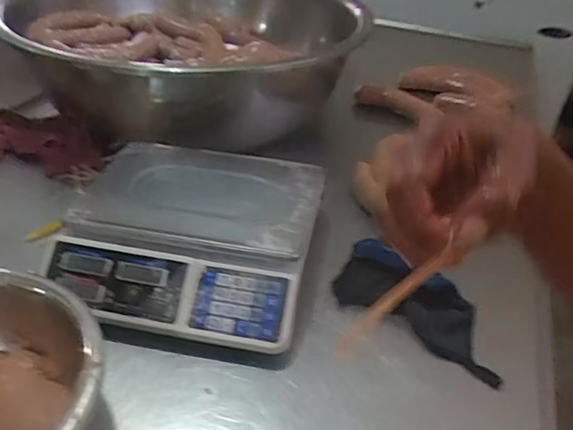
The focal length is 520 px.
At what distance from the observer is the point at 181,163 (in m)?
0.796

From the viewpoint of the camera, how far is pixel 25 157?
0.946 m

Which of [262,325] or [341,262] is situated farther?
[341,262]

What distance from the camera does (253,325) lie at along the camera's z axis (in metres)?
0.621

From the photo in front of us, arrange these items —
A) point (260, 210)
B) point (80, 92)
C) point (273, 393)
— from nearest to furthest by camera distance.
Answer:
1. point (273, 393)
2. point (260, 210)
3. point (80, 92)

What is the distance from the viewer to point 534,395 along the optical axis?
59.9 centimetres

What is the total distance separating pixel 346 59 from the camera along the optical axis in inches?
39.95

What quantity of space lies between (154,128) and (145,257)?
0.435m

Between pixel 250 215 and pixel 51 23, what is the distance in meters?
0.650

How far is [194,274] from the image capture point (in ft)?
2.129

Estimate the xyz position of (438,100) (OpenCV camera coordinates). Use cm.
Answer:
(34.6, -26.2, 117.6)

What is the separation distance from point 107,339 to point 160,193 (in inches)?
8.41

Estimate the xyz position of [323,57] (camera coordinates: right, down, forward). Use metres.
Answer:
(0.066, -0.279, 0.916)

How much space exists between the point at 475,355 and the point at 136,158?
1.847 ft

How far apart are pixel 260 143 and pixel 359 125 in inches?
11.46

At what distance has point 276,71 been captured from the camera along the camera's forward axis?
0.847m

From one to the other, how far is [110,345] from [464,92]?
37.47 inches

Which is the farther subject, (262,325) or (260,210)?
(260,210)

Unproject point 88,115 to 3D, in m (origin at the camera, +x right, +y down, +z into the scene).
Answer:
(-0.383, -0.193, 1.000)

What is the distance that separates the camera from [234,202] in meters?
0.724

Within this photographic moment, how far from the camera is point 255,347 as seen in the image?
0.616 meters

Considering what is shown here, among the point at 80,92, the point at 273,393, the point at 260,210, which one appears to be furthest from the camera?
the point at 80,92

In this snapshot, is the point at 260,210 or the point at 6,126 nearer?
the point at 260,210
